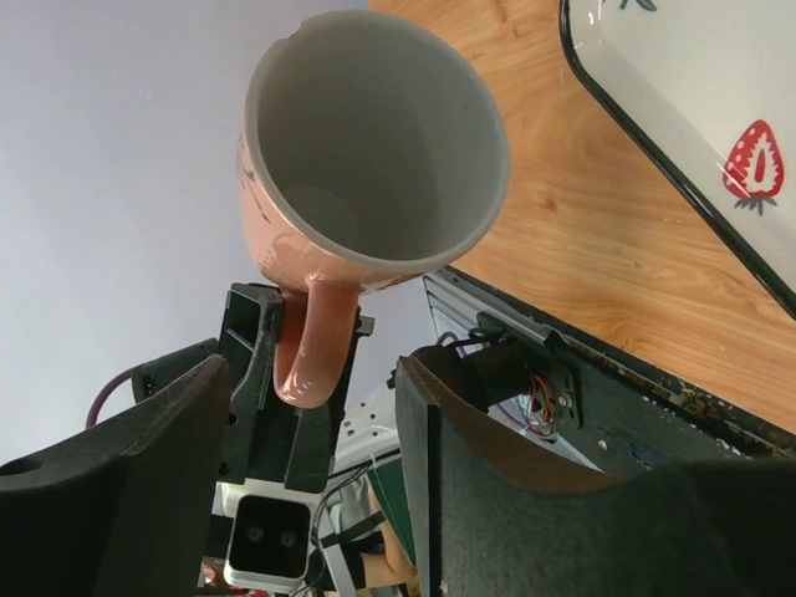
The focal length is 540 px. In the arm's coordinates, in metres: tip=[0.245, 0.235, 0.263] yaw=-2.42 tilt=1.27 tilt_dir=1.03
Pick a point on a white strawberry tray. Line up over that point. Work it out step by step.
White strawberry tray: pixel (724, 77)
Spot straight below the gripper: right of the image
Gap right in the image ≈ -0.093 m
Gap up in the image ≈ -0.056 m
Image right, in the arm's axes = (cos(yaw), sin(yaw)) = (cos(-2.42), sin(-2.42)) = (-0.751, -0.661)
Image up, in the arm's axes = (-sin(yaw), cos(yaw)) = (0.661, -0.751)
Move = gap right × image right + gap up × image up = -0.093 × (-0.751, -0.661) + (-0.056) × (0.661, -0.751) = (0.033, 0.104) m
Target = tip + move = (0.245, 0.235) + (0.033, 0.104) = (0.278, 0.339) m
Length of the move = √(0.033² + 0.104²) = 0.109 m
Already lined up (within 0.02 m)? 0.109 ≥ 0.02, so no
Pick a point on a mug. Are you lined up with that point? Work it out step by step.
Mug: pixel (376, 152)
Spot straight below the gripper: right of the image
Gap right in the image ≈ -0.073 m
Gap up in the image ≈ -0.015 m
Image right, in the arm's axes = (cos(yaw), sin(yaw)) = (cos(-2.42), sin(-2.42)) = (-0.751, -0.661)
Image up, in the arm's axes = (-sin(yaw), cos(yaw)) = (0.661, -0.751)
Move = gap right × image right + gap up × image up = -0.073 × (-0.751, -0.661) + (-0.015) × (0.661, -0.751) = (0.045, 0.060) m
Target = tip + move = (0.245, 0.235) + (0.045, 0.060) = (0.290, 0.295) m
Length of the move = √(0.045² + 0.060²) = 0.075 m
Lined up (within 0.02 m)? 0.075 ≥ 0.02, so no
